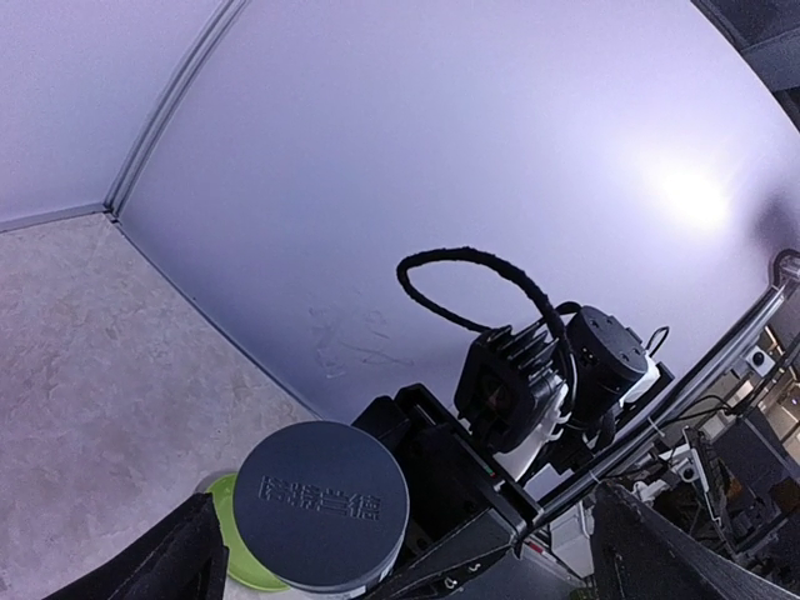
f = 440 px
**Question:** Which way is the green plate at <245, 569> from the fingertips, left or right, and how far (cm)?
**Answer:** 16.6 centimeters left.

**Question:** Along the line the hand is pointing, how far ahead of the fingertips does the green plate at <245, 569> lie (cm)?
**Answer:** Roughly 16.4 centimeters.

